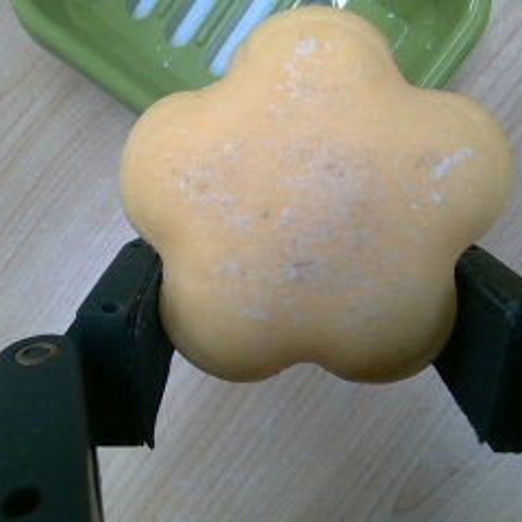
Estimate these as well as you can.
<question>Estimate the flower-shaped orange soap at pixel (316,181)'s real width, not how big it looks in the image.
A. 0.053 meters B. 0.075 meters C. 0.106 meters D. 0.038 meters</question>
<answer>A.</answer>
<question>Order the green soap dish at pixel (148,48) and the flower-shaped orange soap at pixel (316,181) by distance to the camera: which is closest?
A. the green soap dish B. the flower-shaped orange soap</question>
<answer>B.</answer>
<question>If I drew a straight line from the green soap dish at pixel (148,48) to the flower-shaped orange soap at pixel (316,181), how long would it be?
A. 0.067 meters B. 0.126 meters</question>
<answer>B.</answer>
